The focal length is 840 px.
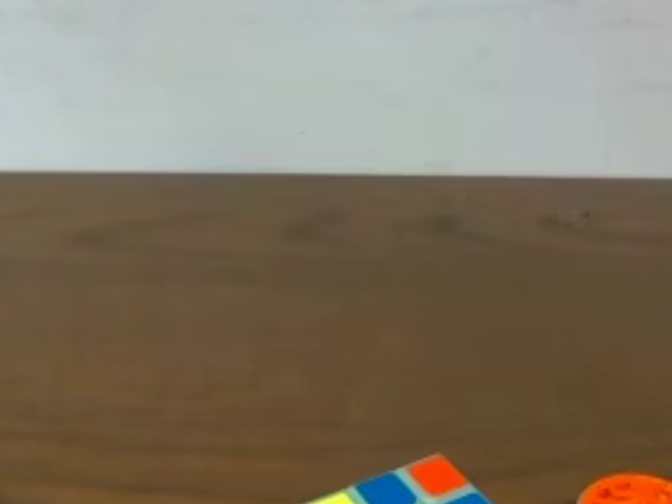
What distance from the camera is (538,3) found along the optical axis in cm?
55.0

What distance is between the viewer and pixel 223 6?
0.541m

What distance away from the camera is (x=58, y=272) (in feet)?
1.561

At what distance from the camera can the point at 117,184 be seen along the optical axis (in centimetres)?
58.2

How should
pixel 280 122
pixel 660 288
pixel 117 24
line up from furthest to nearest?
pixel 280 122
pixel 117 24
pixel 660 288

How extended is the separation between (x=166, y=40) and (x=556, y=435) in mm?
349

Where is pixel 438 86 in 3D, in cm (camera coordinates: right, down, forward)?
(6.5, -10.8, 57.2)

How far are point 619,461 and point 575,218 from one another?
0.231 meters

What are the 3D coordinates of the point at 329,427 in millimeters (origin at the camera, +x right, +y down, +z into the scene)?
(-3, 78, 370)

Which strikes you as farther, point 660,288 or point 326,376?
point 660,288

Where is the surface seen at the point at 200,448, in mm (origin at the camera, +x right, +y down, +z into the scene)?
(-59, 85, 353)

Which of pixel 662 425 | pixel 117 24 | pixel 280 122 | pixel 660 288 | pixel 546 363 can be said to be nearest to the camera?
pixel 662 425

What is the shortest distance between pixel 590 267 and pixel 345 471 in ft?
0.756

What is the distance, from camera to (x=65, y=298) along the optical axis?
17.86 inches

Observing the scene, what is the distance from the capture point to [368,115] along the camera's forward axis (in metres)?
0.579

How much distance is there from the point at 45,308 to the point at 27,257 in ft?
0.201

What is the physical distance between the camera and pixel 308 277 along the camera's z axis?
48.2 cm

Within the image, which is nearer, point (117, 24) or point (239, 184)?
point (117, 24)

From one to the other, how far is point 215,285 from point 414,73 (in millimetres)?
202

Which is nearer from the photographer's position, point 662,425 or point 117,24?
point 662,425

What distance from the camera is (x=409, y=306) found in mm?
461

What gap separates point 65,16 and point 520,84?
30.0 centimetres

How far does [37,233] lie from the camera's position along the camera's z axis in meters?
0.516
